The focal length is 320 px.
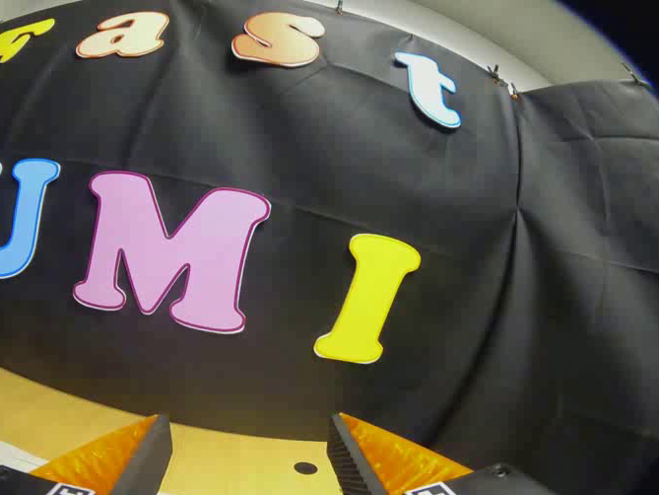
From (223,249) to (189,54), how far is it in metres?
0.515

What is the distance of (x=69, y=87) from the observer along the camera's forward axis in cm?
44.8

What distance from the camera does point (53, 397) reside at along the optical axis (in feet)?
1.591

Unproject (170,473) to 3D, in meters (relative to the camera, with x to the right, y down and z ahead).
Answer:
(-0.271, 0.486, 0.394)

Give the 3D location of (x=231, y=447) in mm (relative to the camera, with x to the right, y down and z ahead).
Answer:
(-195, 514, 559)

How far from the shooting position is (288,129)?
59.8 centimetres

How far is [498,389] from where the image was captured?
691mm

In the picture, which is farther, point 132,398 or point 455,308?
point 455,308

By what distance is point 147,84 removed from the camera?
51.4 centimetres

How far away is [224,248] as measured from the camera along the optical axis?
1.889ft

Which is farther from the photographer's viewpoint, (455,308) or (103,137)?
(455,308)

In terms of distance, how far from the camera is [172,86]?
52.9cm

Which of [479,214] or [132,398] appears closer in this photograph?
[132,398]

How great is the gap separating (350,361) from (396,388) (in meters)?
0.182

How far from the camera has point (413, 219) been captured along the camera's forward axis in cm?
68.2

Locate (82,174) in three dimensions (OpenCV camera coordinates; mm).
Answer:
(-482, -192, 482)

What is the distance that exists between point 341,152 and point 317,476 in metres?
0.770

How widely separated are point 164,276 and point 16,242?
35.9 centimetres

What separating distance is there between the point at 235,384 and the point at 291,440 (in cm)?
24.2

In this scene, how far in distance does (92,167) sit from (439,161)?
0.759m

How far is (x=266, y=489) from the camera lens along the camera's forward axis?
42.6 cm
